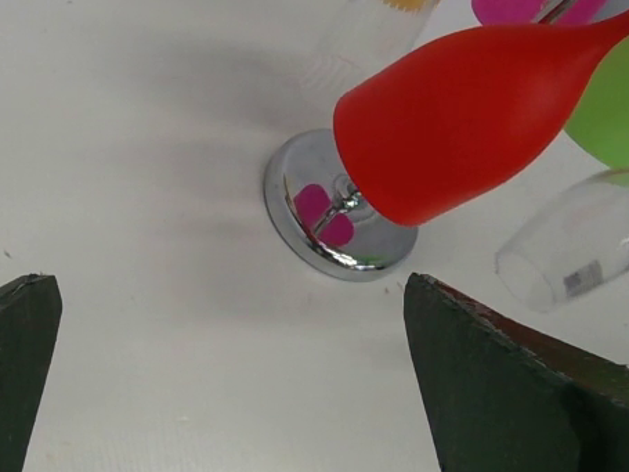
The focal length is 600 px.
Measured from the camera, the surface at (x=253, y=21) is 0.618 m away.
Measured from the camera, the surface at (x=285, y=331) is 0.462 m away.
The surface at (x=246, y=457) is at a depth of 0.403 m.
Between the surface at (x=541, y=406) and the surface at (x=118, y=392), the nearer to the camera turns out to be the surface at (x=541, y=406).
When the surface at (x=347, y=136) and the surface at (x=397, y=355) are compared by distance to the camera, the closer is the surface at (x=347, y=136).
